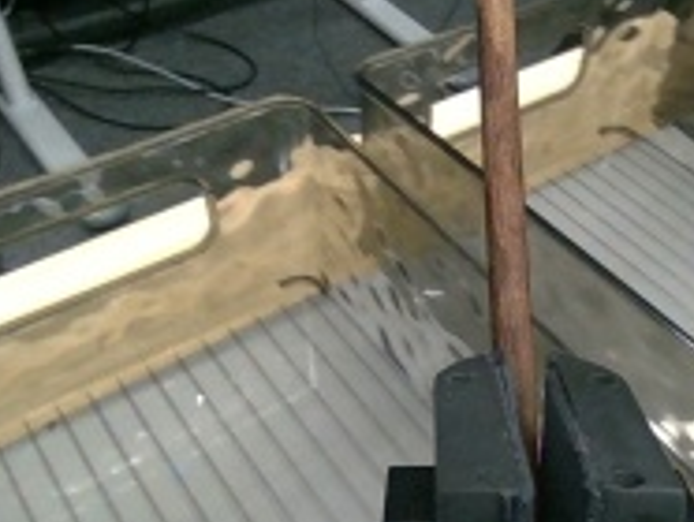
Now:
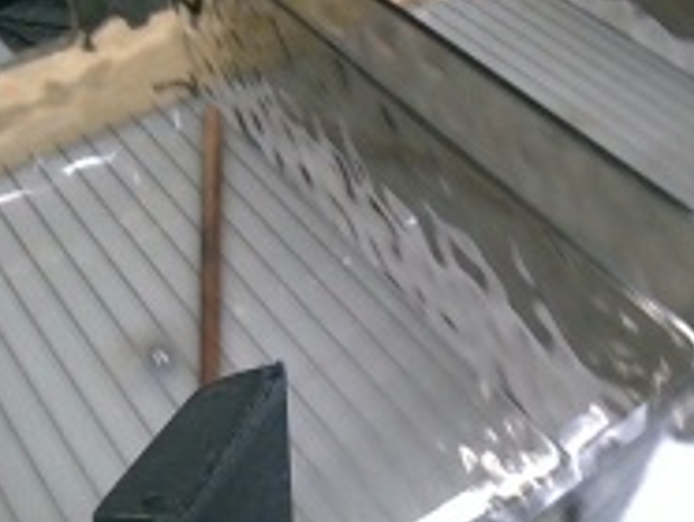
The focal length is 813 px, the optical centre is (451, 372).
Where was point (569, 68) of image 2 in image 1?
out of view
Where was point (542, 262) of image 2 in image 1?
out of view
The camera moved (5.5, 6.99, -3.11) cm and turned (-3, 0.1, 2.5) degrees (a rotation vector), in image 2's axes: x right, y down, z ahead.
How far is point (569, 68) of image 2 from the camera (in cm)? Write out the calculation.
Match in image 1: out of view, so can't triangulate
Estimated depth ≈ 35.2 cm
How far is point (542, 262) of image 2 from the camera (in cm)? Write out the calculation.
Match in image 1: out of view, so can't triangulate
Estimated depth ≈ 19.6 cm
